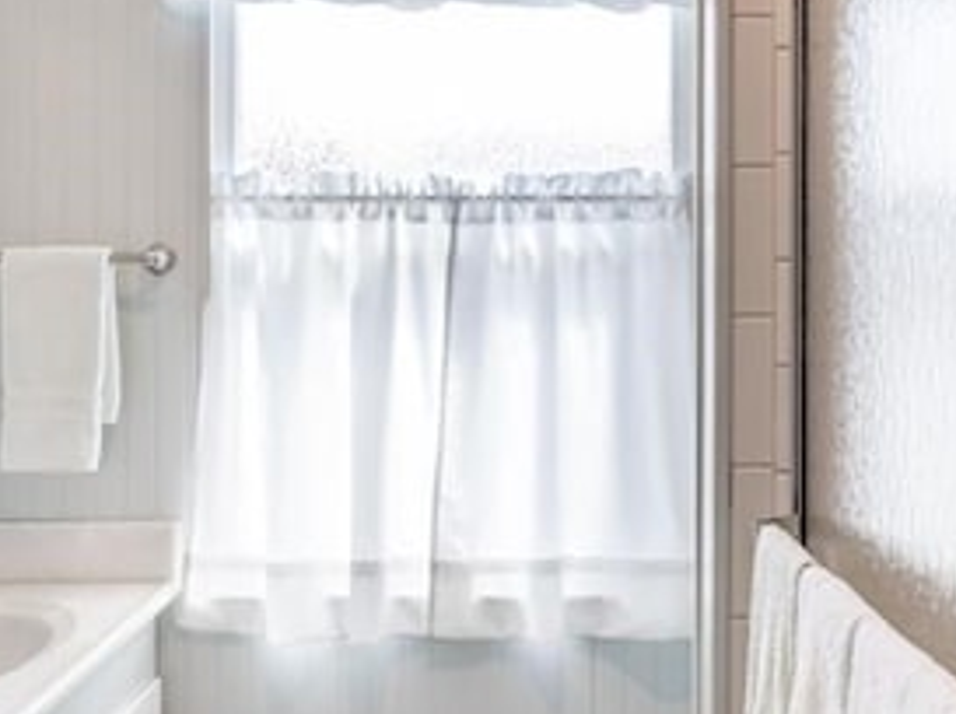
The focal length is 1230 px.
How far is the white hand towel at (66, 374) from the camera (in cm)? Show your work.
Endpoints: (59, 246), (59, 474)
Real span ≈ 38.1 cm
Span in the image = 474 - 246 = 228 px
Distance from the camera = focal length · real span / span in the image = 1230 · 38.1 / 228 = 205.5 cm
